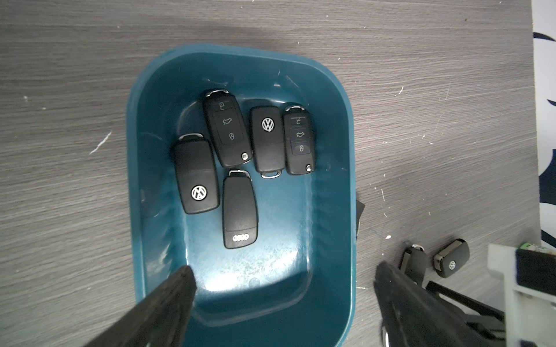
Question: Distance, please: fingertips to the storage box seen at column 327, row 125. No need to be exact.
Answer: 13 centimetres

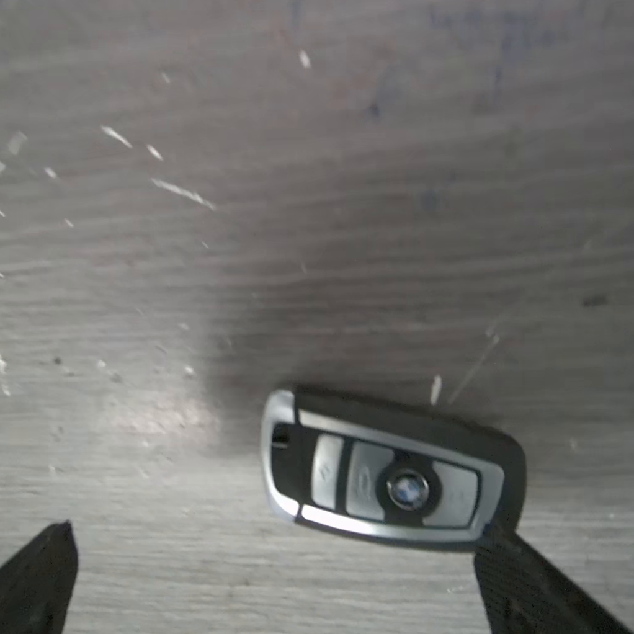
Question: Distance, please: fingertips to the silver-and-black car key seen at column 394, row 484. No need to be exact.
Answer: 4 centimetres

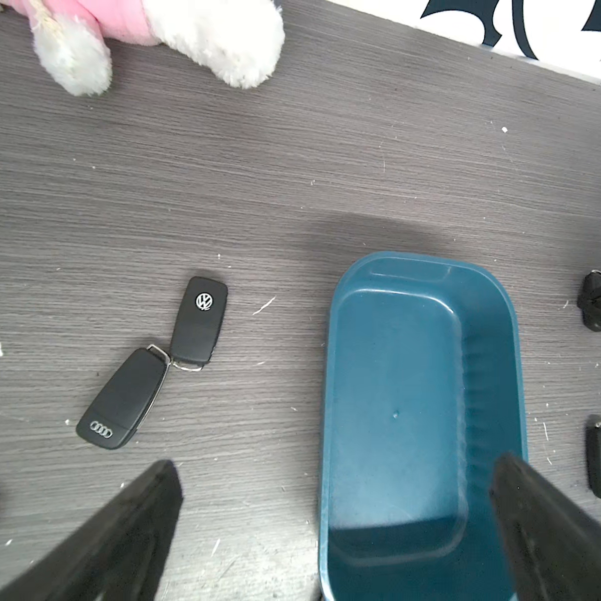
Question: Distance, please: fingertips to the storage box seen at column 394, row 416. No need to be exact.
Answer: 22 centimetres

